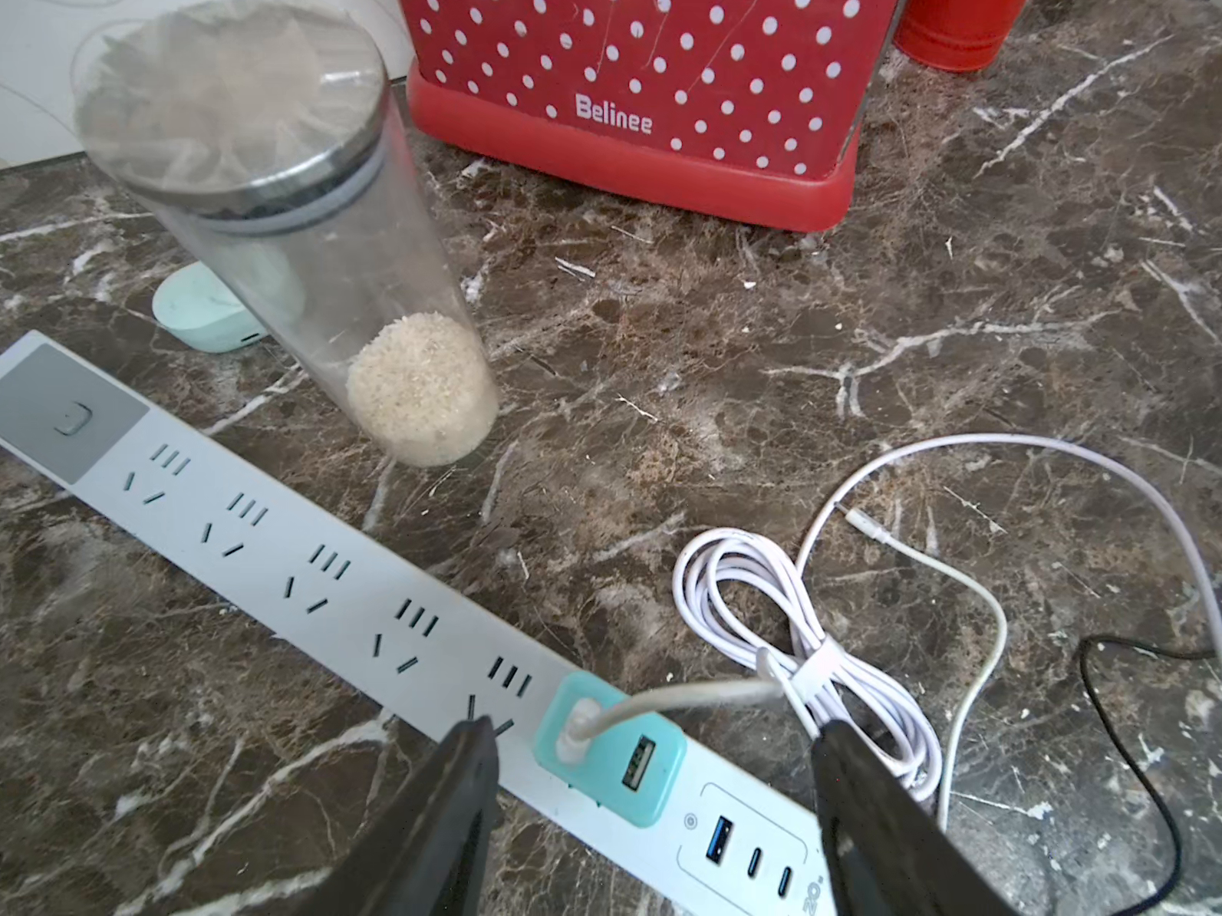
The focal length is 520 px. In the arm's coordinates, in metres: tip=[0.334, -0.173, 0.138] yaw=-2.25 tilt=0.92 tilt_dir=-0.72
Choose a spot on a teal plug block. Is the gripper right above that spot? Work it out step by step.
Teal plug block: at (614, 769)
Spot straight below the gripper: (641, 737)
Gap right in the picture: about -0.009 m
Gap up in the picture: about -0.007 m
Picture right, in the arm's axes = (cos(yaw), sin(yaw)) = (cos(-2.25), sin(-2.25)) = (-0.628, -0.778)
Picture up, in the arm's axes = (-sin(yaw), cos(yaw)) = (0.778, -0.628)
Move = gap right * picture right + gap up * picture up = -0.009 * (-0.628, -0.778) + (-0.007) * (0.778, -0.628) = (0.000, 0.011) m
Target = tip + move = (0.334, -0.173) + (0.000, 0.011) = (0.334, -0.162) m
Distance to move = sqrt(0.000^2 + 0.011^2) = 0.011 m
Lined up (within 0.02 m)? 0.011 < 0.02, so yes
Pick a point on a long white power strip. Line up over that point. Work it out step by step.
Long white power strip: at (303, 554)
Spot straight below the gripper: (641, 737)
Gap right in the picture: about -0.133 m
Gap up in the picture: about 0.060 m
Picture right, in the arm's axes = (cos(yaw), sin(yaw)) = (cos(-2.25), sin(-2.25)) = (-0.628, -0.778)
Picture up, in the arm's axes = (-sin(yaw), cos(yaw)) = (0.778, -0.628)
Move = gap right * picture right + gap up * picture up = -0.133 * (-0.628, -0.778) + 0.060 * (0.778, -0.628) = (0.130, 0.066) m
Target = tip + move = (0.334, -0.173) + (0.130, 0.066) = (0.464, -0.107) m
Distance to move = sqrt(0.130^2 + 0.066^2) = 0.146 m
Lined up before moving (within 0.02 m)? 0.146 >= 0.02, so no
